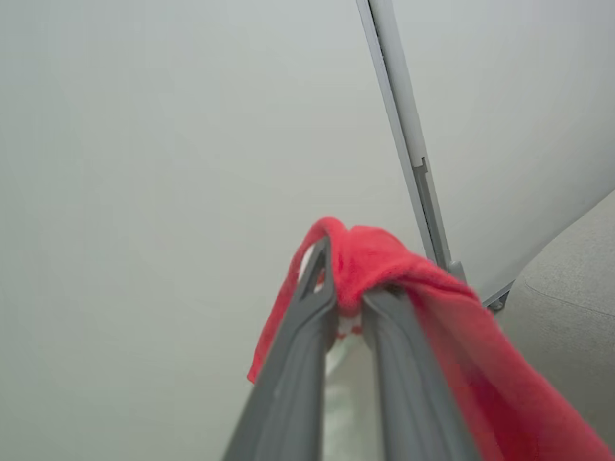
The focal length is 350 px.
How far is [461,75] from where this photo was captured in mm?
721

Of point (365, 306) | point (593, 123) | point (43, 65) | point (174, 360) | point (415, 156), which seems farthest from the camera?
point (593, 123)

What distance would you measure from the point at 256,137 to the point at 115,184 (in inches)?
8.07

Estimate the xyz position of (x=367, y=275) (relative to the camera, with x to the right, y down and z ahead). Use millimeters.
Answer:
(15, 11, 85)

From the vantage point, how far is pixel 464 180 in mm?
774

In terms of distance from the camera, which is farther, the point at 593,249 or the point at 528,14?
the point at 528,14

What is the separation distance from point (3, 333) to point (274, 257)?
35.6 centimetres

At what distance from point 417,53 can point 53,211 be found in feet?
2.159

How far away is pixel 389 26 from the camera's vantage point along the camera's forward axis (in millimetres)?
631

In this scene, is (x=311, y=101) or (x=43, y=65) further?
(x=311, y=101)

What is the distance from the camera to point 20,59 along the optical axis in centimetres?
43.5

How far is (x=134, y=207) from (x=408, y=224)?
19.57 inches

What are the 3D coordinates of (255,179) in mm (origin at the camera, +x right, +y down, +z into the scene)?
(-81, -82, 571)

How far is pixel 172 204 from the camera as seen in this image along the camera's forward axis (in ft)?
1.729

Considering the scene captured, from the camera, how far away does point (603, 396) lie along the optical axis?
1.231ft

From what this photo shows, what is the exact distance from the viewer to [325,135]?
609 mm

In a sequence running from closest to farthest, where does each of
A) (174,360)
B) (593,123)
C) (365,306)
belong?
1. (365,306)
2. (174,360)
3. (593,123)

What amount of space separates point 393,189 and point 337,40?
0.959 ft

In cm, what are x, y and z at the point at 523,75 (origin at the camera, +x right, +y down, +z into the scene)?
(55.2, -39.9, 80.9)

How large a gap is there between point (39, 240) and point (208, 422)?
0.367 metres

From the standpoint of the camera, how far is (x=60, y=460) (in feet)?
1.684

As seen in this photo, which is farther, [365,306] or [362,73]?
[362,73]

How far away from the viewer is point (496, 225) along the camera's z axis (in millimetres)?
845
